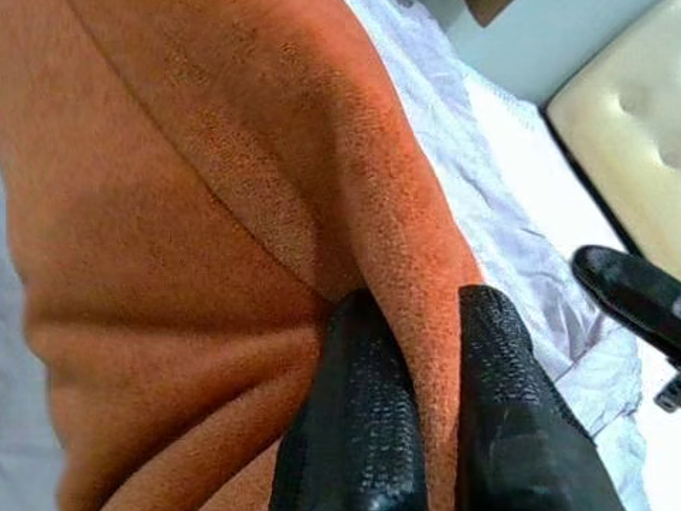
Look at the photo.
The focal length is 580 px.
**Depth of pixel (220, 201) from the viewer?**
Maybe 103 mm.

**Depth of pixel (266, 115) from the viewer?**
Maybe 91 mm.

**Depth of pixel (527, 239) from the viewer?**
Maybe 693 mm.

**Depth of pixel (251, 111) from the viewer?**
Maybe 93 mm.

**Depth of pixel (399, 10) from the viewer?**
Maybe 881 mm.

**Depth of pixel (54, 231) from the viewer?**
Maybe 121 mm.

